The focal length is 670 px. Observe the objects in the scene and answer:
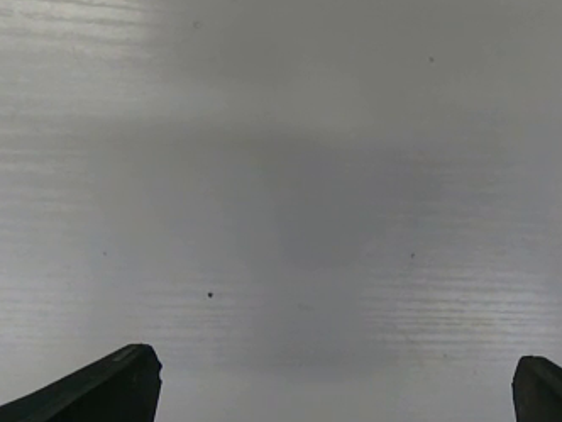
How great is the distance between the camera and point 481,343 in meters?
0.263

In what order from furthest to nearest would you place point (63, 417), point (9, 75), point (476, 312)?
point (476, 312) > point (9, 75) > point (63, 417)

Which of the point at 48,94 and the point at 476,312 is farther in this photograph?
the point at 476,312

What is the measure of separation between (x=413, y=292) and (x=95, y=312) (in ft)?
0.384

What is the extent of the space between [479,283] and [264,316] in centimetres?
8.6

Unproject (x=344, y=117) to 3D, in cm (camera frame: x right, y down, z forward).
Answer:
(2.2, -3.2, 23.3)

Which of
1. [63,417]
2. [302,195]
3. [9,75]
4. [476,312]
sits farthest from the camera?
[476,312]

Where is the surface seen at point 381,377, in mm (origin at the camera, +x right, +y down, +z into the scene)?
(41, 67, 261)

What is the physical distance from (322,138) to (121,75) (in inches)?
2.66

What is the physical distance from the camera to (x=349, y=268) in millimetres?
247

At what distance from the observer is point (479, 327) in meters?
0.261

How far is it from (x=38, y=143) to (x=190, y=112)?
0.159 feet

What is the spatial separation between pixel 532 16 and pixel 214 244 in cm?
13.7

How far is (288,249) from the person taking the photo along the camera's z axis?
243 millimetres

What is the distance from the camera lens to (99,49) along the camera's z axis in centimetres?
21.9

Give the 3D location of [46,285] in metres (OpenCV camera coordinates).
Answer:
(-0.079, 0.026, 0.236)

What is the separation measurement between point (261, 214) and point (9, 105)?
0.085 meters

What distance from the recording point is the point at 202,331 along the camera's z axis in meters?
0.247

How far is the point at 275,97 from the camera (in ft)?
0.751

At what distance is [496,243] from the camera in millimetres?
252

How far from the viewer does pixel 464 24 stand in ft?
0.754

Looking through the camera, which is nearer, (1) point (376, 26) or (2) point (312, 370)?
(1) point (376, 26)

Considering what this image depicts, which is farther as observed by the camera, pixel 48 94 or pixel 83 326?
pixel 83 326
